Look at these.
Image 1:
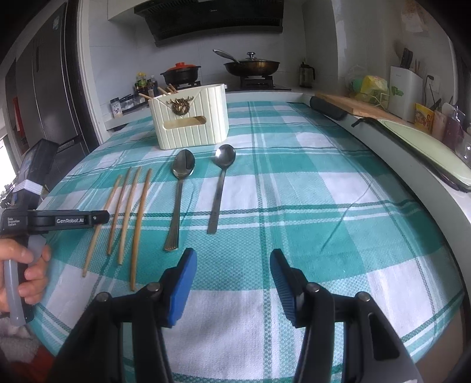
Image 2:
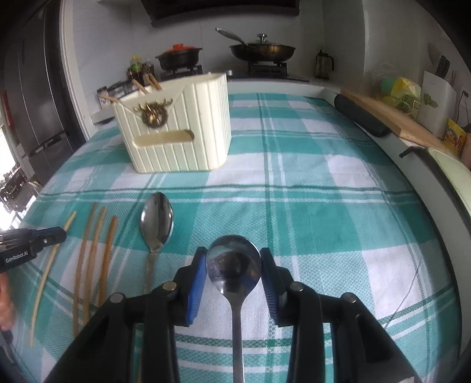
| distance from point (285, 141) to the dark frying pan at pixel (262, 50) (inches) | 24 |
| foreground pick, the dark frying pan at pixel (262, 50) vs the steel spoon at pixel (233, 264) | steel spoon |
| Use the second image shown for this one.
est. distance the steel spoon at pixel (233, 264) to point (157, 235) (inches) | 4 |
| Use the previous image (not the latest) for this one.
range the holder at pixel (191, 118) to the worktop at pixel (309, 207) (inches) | 11 |
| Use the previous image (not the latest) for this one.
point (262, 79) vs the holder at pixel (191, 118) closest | holder at pixel (191, 118) |
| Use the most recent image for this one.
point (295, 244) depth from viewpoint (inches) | 7 |
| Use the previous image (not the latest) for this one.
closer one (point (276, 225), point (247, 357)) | point (247, 357) |
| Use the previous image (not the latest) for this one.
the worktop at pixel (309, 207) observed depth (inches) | 8 |
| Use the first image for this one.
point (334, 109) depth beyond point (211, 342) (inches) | 12 |
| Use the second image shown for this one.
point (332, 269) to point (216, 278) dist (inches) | 4 |
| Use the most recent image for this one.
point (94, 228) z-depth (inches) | 8 |
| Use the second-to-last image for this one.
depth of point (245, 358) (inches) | 4 |
